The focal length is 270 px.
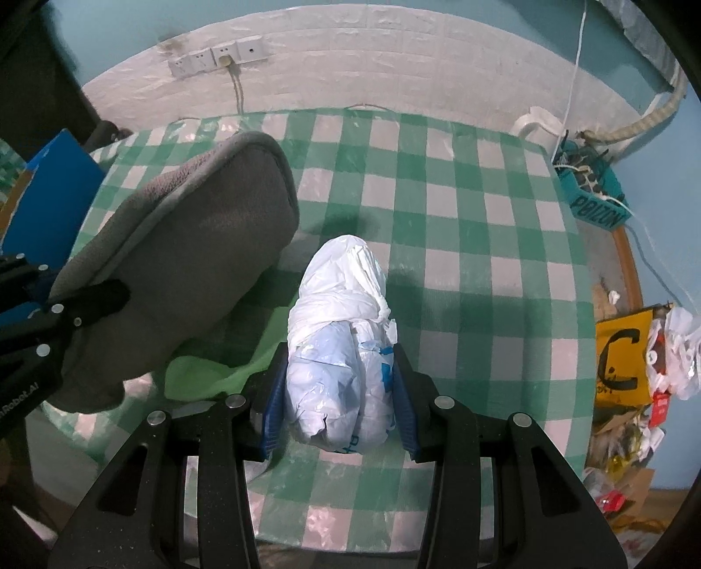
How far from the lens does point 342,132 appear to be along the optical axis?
0.249 m

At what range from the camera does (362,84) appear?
0.642 m

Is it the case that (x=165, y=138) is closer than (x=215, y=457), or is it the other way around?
(x=215, y=457)

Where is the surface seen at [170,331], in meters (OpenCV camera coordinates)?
(-0.109, 0.031, 0.148)

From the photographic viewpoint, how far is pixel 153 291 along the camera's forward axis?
0.125 meters

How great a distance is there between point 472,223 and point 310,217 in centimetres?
14.8

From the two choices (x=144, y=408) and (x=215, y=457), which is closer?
(x=215, y=457)

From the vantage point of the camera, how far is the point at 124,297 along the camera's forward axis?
114 mm

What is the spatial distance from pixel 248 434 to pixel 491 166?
0.992ft

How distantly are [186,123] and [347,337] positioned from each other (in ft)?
1.115

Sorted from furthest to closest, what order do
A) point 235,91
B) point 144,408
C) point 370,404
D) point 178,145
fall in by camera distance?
point 235,91 → point 178,145 → point 144,408 → point 370,404

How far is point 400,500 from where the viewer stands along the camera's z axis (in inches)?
5.53

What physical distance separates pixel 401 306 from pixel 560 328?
14.7 centimetres

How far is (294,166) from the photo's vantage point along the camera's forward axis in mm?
247

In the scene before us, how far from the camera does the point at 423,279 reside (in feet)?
0.689

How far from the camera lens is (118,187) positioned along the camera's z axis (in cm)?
24.0

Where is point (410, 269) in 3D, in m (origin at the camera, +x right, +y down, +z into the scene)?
(0.058, -0.011, 0.213)
